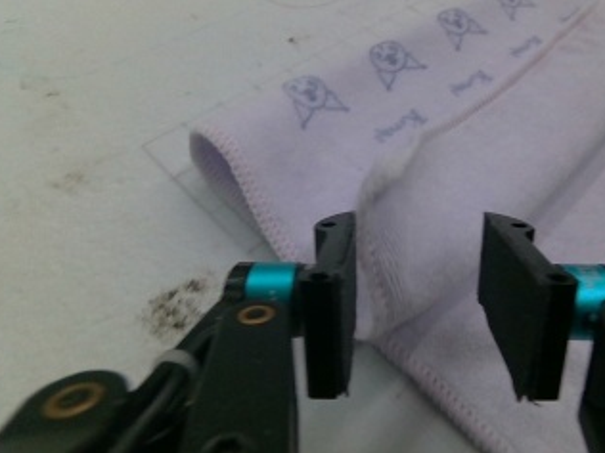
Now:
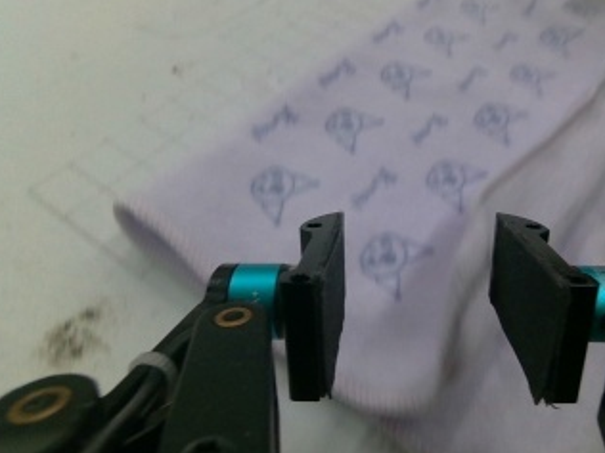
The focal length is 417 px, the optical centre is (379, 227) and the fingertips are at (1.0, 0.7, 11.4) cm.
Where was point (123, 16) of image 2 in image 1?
out of view
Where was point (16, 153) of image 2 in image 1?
[132, 107]
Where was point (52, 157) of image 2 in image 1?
[166, 115]
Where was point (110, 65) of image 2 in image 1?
[227, 30]
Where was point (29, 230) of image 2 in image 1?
[140, 187]
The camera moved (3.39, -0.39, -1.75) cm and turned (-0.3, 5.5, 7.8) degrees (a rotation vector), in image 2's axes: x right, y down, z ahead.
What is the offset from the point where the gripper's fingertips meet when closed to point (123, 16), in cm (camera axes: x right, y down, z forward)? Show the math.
Same point in image 1: out of view, so can't triangulate
Estimated depth ≈ 26.0 cm
Right of the camera ≈ -16.2 cm
Down from the camera ≈ -13.4 cm
From the fingertips = (right, down, depth) - fingertips = (-16.2, -13.4, 26.0) - (1.0, 0.7, 11.4) = (-17.2, -14.1, 14.6) cm
Would the fingertips close on that exact spot? no
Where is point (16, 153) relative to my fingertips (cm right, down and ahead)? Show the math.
Same point in image 1: (132, 107)
Lens distortion: small
With the camera's turn undone = (132, 107) rotated by (0.3, -5.5, -7.8) degrees = (59, 136)
Parallax in x = 59 - 16 = 43 px
Pixels from centre = 59 - 379 = -320 px
Depth = (focal length * move right - pixels from centre * move ahead) / parallax = (417 * 3.39 - (-320) * (-1.75)) / 43 = (1413.63 - 560) / 43 = 853.63 / 43 = 19.9 cm
Right of the camera ≈ -17.5 cm
Down from the camera ≈ -3.6 cm
From the fingertips = (right, down, depth) - fingertips = (-17.5, -3.6, 19.9) - (1.0, 0.7, 11.4) = (-18.5, -4.3, 8.5) cm
Would the fingertips close on that exact spot? no
